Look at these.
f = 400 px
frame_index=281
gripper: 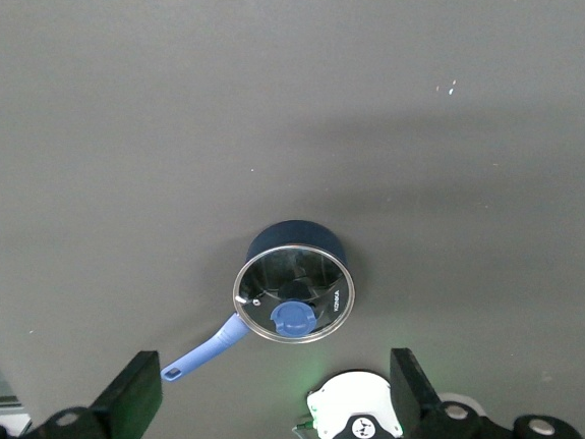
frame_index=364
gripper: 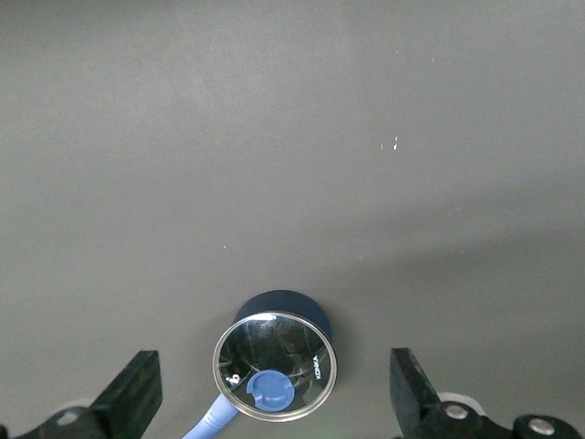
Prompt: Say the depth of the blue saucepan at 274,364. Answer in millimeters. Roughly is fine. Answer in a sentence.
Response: The blue saucepan at 274,364 sits about 534 millimeters away.

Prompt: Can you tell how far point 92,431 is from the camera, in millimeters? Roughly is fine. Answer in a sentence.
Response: I'd estimate 101 millimeters.

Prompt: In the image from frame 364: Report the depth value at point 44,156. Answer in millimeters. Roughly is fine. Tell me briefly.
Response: Maybe 581 millimeters.

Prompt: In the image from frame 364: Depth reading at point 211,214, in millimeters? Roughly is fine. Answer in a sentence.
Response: That's 583 millimeters.

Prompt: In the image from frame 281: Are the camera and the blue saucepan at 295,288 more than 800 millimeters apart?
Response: Nope.

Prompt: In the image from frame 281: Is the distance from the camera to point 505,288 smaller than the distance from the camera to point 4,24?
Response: Nope.

